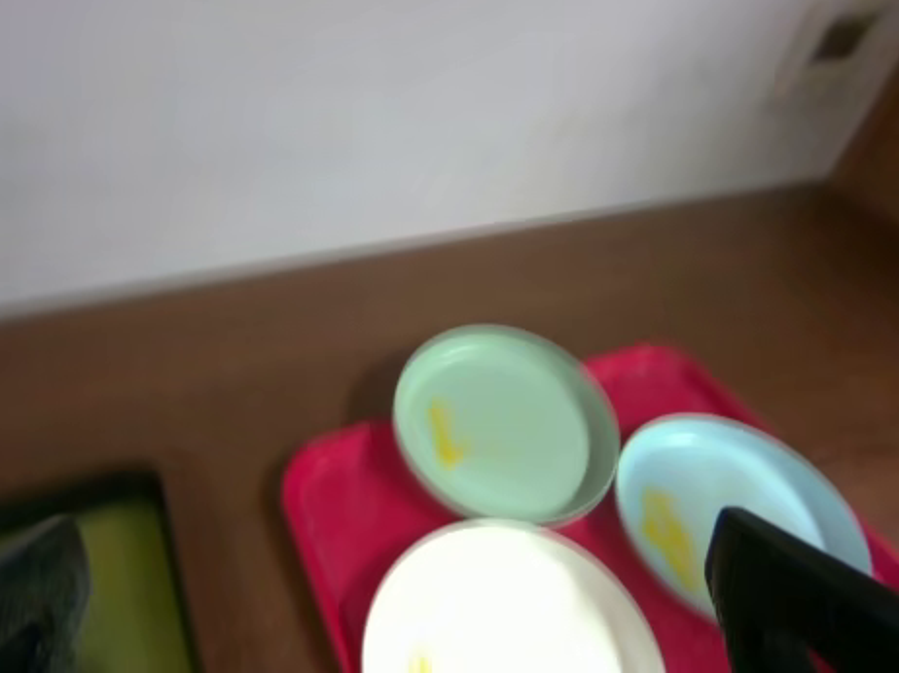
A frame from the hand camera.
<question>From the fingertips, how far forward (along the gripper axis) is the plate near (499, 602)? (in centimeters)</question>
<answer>Approx. 23.3 cm</answer>
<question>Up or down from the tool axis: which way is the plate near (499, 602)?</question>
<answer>Down</answer>
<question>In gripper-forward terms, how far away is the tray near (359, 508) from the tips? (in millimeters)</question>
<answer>Approx. 294 mm</answer>
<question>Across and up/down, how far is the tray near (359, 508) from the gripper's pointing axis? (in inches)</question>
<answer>Left: 1.3 in, then down: 10.2 in</answer>
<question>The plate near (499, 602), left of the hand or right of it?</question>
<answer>Right</answer>
